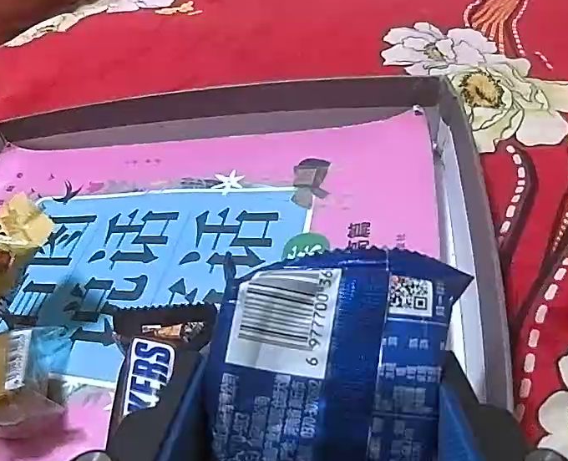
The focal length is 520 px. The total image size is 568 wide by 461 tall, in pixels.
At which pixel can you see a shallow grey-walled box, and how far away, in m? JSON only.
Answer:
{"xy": [464, 166], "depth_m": 0.210}

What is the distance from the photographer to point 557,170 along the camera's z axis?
0.702ft

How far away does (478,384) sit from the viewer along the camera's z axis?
0.144 metres

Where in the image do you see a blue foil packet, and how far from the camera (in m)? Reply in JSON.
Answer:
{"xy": [326, 375], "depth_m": 0.105}

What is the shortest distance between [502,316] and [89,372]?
0.150m

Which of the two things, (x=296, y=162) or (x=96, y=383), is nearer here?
(x=96, y=383)

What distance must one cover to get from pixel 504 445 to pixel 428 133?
192mm

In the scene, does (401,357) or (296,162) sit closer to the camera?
(401,357)

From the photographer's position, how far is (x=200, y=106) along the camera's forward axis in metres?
0.292

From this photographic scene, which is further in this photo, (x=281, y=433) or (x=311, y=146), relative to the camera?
(x=311, y=146)

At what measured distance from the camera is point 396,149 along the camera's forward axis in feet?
0.809

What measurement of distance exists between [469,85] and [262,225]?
0.525 feet

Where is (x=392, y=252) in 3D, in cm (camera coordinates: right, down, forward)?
(2.5, 0.5, 11.8)

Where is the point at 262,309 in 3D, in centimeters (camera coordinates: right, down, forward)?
(-0.5, 1.7, 11.0)

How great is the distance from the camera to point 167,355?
161 mm

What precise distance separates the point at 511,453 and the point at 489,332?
0.075 meters

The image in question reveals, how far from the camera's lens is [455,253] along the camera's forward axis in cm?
19.1

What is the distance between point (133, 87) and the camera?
391 mm

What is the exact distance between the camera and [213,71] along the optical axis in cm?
38.4
